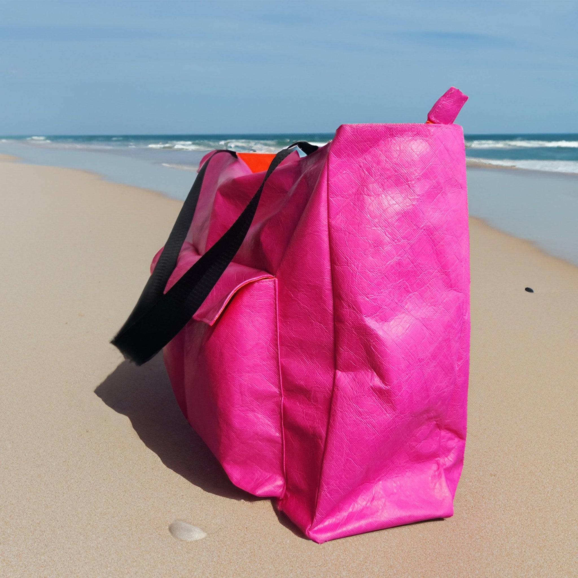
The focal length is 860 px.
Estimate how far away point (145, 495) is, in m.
0.801
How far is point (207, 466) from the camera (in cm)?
84.9
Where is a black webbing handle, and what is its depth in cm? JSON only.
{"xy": [195, 281], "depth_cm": 79.0}
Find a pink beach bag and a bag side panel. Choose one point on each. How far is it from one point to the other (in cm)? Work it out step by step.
Pink beach bag: at (324, 320), depth ≈ 73.3 cm
Bag side panel: at (396, 326), depth ≈ 72.9 cm
Offset across the image ≈ 6.1 cm
Depth offset = 73.3 − 72.9 = 0.4 cm
Straight-line distance = √(offset across the image² + depth offset²) = √(6.1² + 0.4²) = 6.1 cm
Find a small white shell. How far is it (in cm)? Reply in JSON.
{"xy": [185, 531], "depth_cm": 75.3}
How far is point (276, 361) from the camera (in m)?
0.757
